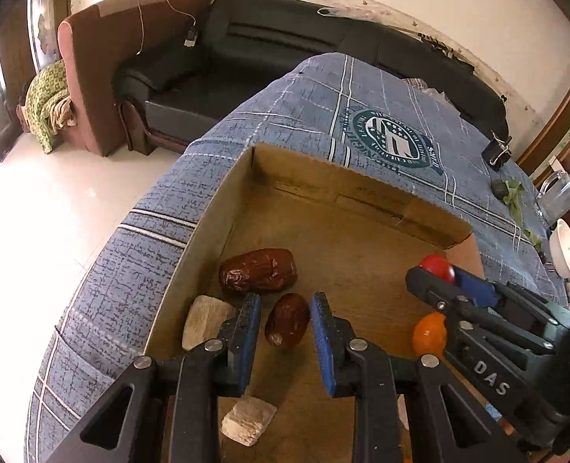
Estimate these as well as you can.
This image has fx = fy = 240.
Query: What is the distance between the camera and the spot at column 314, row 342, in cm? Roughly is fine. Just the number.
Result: 13
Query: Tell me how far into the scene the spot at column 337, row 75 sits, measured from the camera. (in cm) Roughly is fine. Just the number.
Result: 34
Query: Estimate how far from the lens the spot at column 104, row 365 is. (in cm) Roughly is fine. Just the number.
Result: 9
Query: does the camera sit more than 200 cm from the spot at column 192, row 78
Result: Nope.
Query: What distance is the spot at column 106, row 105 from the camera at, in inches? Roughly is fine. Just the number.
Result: 33
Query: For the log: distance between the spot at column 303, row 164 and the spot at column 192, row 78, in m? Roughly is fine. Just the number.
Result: 1.16
